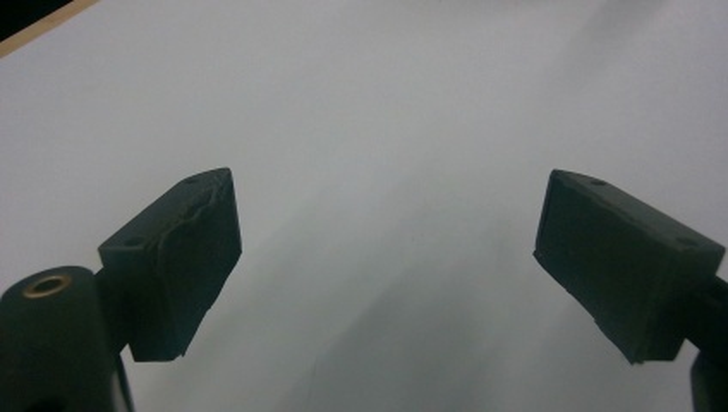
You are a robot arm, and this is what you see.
Prompt: Quick sanity check: pixel <349, 160> more than 10 centimetres out from the camera?
Response: yes

Prompt: In this picture, how far from the camera is pixel <649, 282>? I need it in cm. Answer in a sentence.
Response: Pixel <649, 282> sits about 6.8 centimetres away.

Prompt: How do pixel <304, 369> and pixel <490, 162> compare, which is closer to the camera? Tell me briefly.
Response: pixel <304, 369>

Prompt: What's the spatial distance between pixel <649, 282> and pixel <304, 369>? I need it in cm. Tell me briefly.
Response: Somewhere around 9.4 centimetres.

Prompt: Pixel <546, 155> is less than 9 centimetres from camera, true?
Response: no

Prompt: Depth-wise, which is further back, pixel <59, 84> or pixel <708, 35>? Answer in a sentence.
Response: Pixel <59, 84>, it's more distant.

Prompt: Estimate the distance that separates pixel <546, 155> and pixel <708, 35>. I need it in cm. Tell me briefly.
Response: Just about 10.0 centimetres.

Prompt: Tell me the distance between pixel <349, 160> and pixel <490, 162>. I need it in cm. Tell me briefly.
Response: About 5.9 centimetres.

